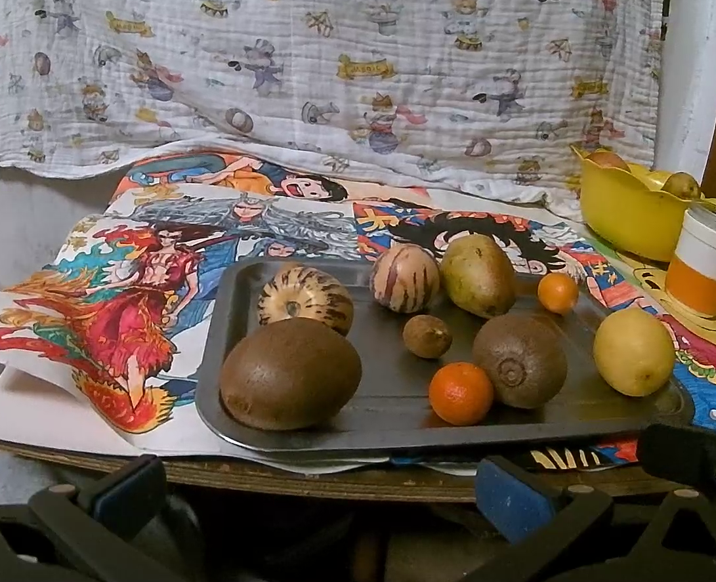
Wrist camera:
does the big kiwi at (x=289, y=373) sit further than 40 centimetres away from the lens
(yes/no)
no
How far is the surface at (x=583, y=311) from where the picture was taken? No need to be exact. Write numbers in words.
thirty-eight centimetres
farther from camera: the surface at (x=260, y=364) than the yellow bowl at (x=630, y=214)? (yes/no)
no
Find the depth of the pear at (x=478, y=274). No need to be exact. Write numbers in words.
thirty-three centimetres
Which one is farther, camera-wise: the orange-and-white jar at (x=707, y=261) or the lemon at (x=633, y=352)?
the orange-and-white jar
